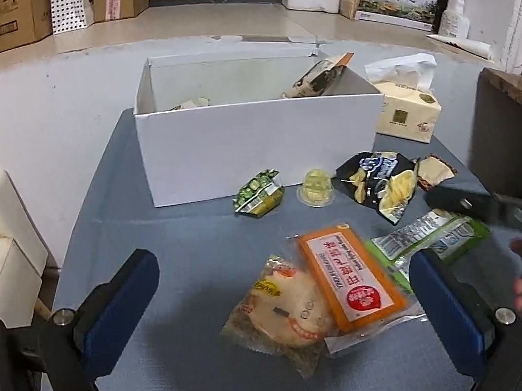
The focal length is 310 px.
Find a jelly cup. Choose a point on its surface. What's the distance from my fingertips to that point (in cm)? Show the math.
Where the fingertips would meet: pixel (285, 242), depth ≈ 13.1 cm
Jelly cup: pixel (317, 189), depth ≈ 35.8 cm
Ahead = object depth − fingertip depth = 35.8 − 13.1 = 22.7 cm
Right of the fingertips ≈ 3.7 cm
Down from the fingertips ≈ -0.4 cm
Distance = √(ahead² + right² + down²) = √(22.7² + 3.7² + (-0.4)²) = 23.0 cm
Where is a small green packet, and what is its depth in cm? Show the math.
Location: (259, 199)
Edge pixels: (237, 213), (275, 183)
Size in the image = √((275 − 237)² + (213 − 183)²) = 48 px
Physical size ≈ 5.4 cm
Distance from the camera = focal length × physical size ÷ size in the image = 310 × 5.4 ÷ 48 = 34.9 cm
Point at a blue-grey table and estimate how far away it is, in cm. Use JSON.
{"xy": [193, 389], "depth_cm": 17.6}
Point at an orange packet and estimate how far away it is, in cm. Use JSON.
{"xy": [349, 278], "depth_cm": 23.3}
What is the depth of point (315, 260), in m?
0.263
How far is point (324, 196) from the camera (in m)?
0.361
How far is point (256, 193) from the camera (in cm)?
32.5
